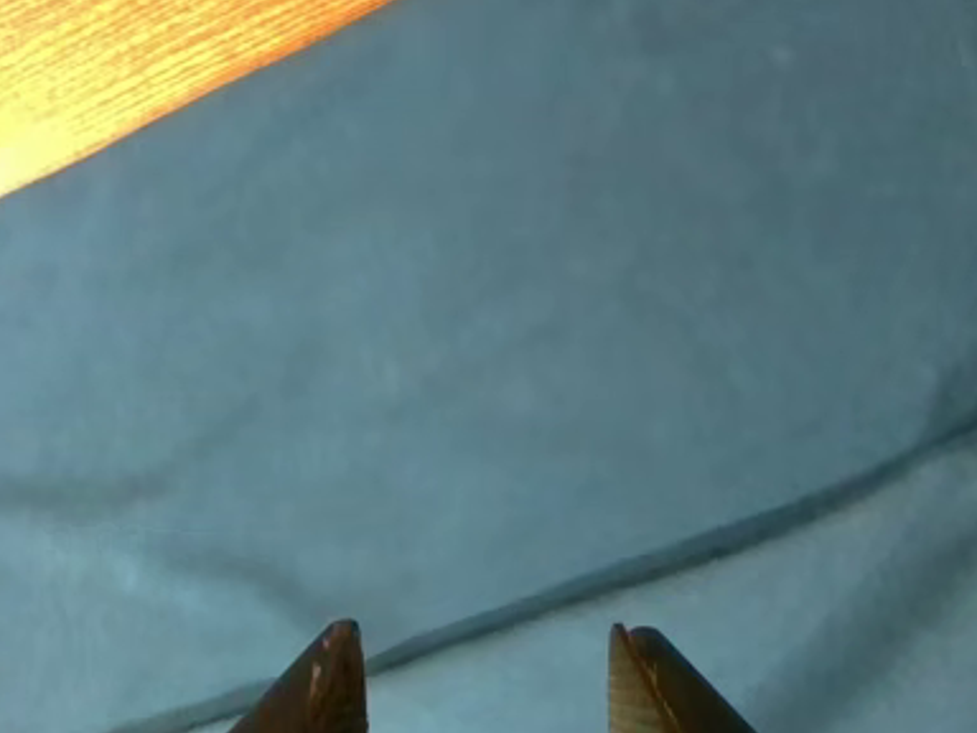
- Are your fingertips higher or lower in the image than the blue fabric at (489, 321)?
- lower
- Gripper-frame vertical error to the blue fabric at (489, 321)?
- down 0.9 in
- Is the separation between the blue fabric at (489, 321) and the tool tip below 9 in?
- yes
